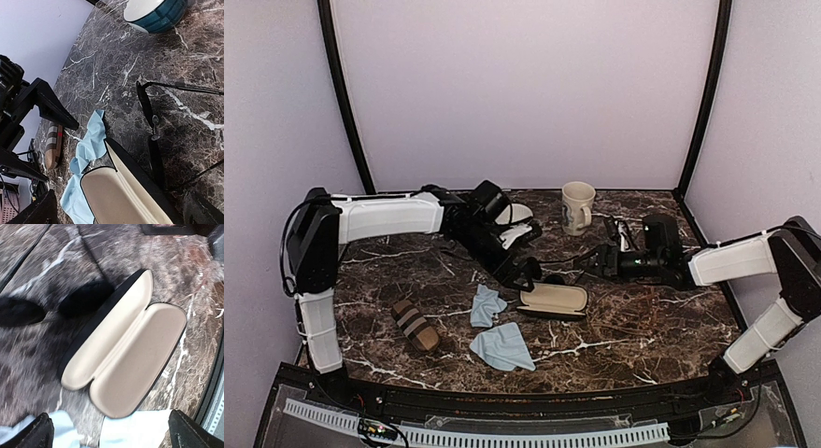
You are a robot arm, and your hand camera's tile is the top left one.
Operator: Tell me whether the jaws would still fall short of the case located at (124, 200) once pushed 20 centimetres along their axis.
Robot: no
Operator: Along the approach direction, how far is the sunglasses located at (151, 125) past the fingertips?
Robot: 13.9 centimetres
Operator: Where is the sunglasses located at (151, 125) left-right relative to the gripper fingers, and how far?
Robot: 4.1 centimetres right
